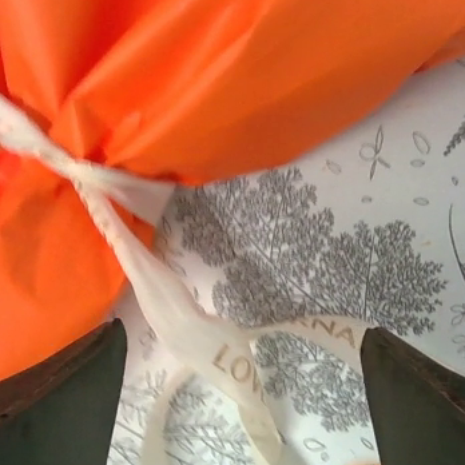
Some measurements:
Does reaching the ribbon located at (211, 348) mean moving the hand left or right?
Left.
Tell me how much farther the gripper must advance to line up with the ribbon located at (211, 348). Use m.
0.025 m from the fingertips.
